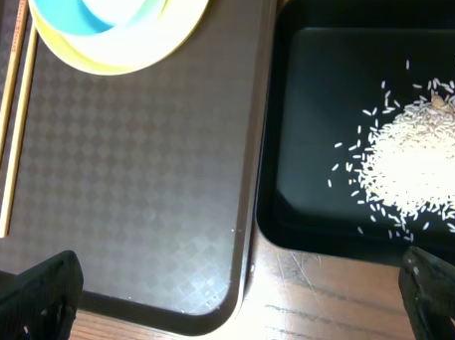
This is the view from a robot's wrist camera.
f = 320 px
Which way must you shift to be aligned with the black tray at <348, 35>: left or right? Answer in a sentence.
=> The lateral correction needed for the black tray at <348, 35> is to the right.
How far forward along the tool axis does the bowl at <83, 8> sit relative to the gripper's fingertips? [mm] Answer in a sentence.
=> The forward distance from the fingertips along the gripper's pointing direction to the bowl at <83, 8> is 261 mm.
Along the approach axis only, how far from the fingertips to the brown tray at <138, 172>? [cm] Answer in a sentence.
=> Depth-wise, along the approach, the brown tray at <138, 172> lies in front of the fingers by 19.6 cm.
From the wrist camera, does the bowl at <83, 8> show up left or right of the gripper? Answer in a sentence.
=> The bowl at <83, 8> lies to the gripper's left.
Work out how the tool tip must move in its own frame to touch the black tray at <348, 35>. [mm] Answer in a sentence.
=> The fingertips will meet the black tray at <348, 35> after a gripper-frame move of 92 mm to the right, 55 mm up and 209 mm forward.
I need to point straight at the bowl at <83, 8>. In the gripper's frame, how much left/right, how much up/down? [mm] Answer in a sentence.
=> The sideways and vertical offset from the gripper's axis to the bowl at <83, 8> is 144 mm to the left and 76 mm up.
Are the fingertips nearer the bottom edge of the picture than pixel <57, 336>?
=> No.
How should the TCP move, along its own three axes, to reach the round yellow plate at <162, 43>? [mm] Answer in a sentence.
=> The hand-frame displacement from the fingertips to the round yellow plate at <162, 43> is 66 mm to the left, 46 mm up and 236 mm forward.
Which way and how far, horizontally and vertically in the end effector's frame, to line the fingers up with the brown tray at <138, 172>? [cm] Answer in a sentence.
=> To center the brown tray at <138, 172> on the tool axis, the gripper moves 9.0 cm to the left and 6.4 cm down.
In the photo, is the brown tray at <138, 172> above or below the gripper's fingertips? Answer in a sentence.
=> The brown tray at <138, 172> appears above the gripper's fingertips in the photo.
